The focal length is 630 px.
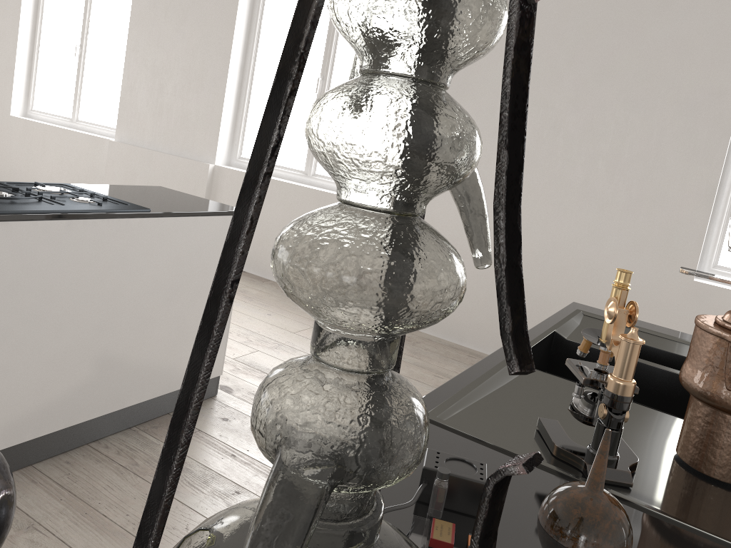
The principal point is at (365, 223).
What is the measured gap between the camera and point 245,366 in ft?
11.0

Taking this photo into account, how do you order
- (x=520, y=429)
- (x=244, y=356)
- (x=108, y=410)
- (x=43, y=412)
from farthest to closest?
(x=244, y=356)
(x=108, y=410)
(x=43, y=412)
(x=520, y=429)

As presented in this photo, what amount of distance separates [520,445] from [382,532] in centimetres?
65

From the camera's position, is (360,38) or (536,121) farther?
(536,121)

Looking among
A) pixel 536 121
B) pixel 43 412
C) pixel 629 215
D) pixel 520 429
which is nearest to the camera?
pixel 520 429

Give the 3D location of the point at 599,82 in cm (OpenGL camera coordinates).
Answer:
(145, 88, -393)

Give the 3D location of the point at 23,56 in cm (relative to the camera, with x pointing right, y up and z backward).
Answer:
(-381, 187, -704)

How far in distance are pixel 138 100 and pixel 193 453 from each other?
14.4 ft

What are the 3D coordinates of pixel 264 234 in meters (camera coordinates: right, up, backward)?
(-0.85, -0.09, -5.29)

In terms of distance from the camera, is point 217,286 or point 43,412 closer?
point 217,286

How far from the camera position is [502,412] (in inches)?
43.2

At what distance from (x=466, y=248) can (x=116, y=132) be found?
12.4ft

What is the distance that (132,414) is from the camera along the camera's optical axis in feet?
8.27

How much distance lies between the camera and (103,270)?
2237 mm

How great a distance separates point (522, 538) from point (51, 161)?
7008 mm

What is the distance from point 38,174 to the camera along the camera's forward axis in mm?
6825

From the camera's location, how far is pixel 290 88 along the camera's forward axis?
284mm

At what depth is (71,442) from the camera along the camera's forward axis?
229cm

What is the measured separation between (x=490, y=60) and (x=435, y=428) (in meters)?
3.66

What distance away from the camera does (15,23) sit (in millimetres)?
6958

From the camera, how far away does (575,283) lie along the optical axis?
404cm

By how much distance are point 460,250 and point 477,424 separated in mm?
3430

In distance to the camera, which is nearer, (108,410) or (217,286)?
(217,286)
